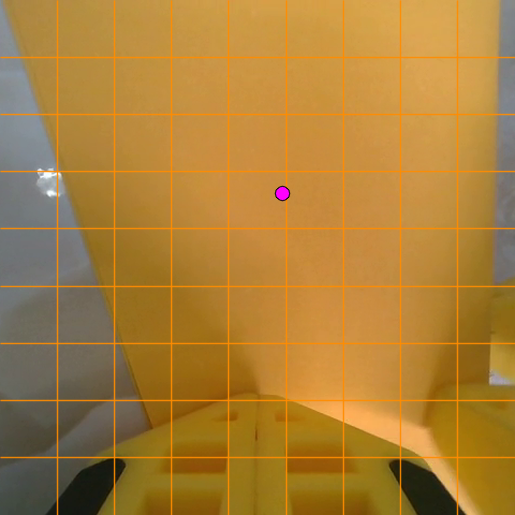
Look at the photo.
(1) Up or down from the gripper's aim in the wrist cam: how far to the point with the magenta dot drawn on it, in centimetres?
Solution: Up by 4.7 cm
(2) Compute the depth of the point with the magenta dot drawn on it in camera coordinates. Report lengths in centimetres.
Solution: About 8.3 cm
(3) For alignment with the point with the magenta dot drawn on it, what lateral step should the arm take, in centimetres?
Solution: Right by 0.5 cm
